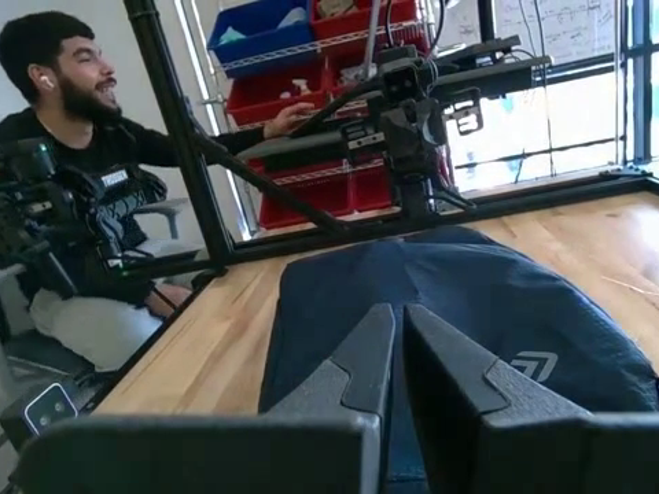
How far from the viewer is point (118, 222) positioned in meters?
0.872

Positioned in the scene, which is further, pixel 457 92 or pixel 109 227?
pixel 457 92

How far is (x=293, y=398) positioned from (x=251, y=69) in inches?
105.32

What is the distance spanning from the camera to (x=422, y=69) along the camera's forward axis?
0.588m

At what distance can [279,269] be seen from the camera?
2.378 ft

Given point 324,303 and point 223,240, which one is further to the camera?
point 223,240

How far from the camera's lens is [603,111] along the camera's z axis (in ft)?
9.998

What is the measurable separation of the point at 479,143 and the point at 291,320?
3167 millimetres

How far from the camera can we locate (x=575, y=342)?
0.236m

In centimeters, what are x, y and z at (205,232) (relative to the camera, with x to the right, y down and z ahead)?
(-21.4, -2.5, 79.1)

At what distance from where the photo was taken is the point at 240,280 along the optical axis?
723mm

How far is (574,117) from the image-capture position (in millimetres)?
3077

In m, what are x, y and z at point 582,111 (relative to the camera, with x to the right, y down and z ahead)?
(1.814, -0.967, 3.060)

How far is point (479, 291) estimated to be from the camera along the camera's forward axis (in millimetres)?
299

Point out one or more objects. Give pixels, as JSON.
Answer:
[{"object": "seated person", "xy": [87, 137]}]

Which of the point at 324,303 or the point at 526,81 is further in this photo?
the point at 526,81

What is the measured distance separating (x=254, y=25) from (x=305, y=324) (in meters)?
2.576

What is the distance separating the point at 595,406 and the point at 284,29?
2.548m
